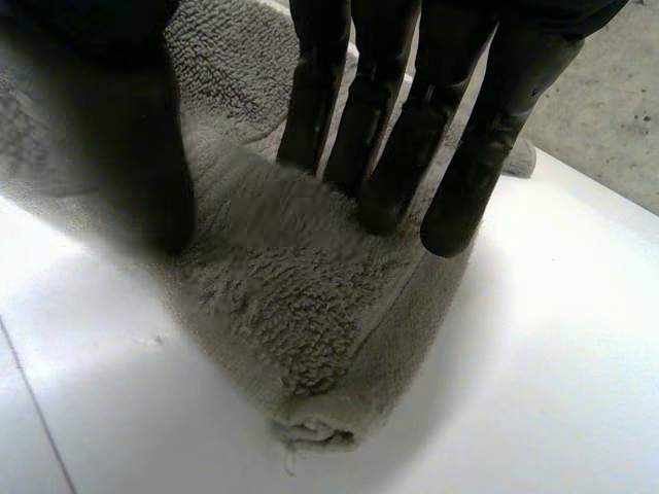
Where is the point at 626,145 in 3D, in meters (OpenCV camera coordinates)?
(0.330, -0.108, 0.441)

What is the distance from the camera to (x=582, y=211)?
0.375m

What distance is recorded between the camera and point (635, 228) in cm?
38.4

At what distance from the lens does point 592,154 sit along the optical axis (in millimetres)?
464

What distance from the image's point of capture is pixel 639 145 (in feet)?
1.424

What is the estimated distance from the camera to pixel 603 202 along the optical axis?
0.412m

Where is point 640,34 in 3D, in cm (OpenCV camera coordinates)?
(32.6, -21.7, 41.7)

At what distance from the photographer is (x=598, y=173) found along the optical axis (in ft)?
1.520

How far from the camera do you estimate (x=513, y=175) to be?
39.8 cm

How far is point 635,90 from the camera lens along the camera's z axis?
1.404ft

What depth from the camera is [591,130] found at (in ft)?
1.510
